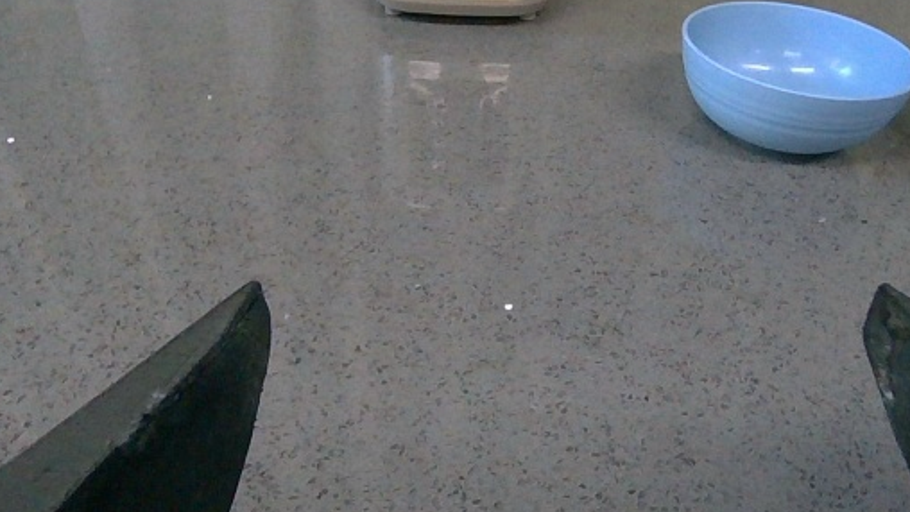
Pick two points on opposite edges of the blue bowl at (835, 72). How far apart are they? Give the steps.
Physical size ≈ 11.7 cm
Opposite edges: (682, 60), (907, 97)
Apparent size = √((907 − 682)² + (97 − 60)²) = 228 px
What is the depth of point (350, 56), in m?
0.51
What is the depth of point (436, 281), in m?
0.32
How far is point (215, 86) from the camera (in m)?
0.47
